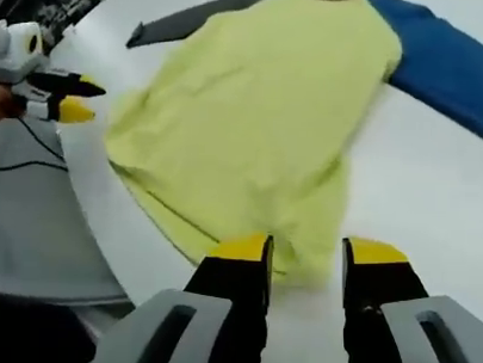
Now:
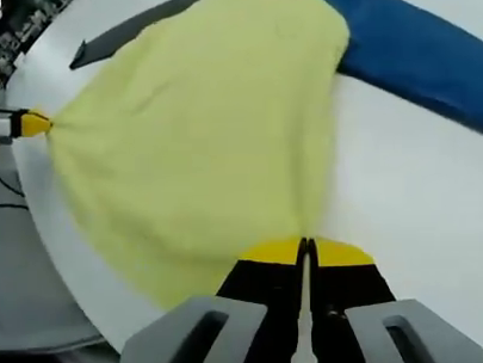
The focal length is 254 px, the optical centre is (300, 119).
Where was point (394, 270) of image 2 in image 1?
[416, 261]
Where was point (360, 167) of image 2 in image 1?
[400, 168]
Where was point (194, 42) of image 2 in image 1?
[257, 39]
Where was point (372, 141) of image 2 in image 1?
[412, 147]
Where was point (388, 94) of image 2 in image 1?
[430, 109]
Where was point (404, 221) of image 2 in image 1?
[431, 219]
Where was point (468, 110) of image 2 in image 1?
out of view
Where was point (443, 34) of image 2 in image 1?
out of view
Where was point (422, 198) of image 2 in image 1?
[449, 202]
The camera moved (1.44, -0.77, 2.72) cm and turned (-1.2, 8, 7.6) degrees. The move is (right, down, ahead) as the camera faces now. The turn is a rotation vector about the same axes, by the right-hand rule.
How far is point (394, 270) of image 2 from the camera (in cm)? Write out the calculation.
In image 1: (416, 261)
Lens distortion: too large to triangulate
Depth by eye ≈ 13.0 cm
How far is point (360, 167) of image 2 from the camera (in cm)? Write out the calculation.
In image 1: (400, 168)
Lens distortion: too large to triangulate
Depth by eye ≈ 17.2 cm
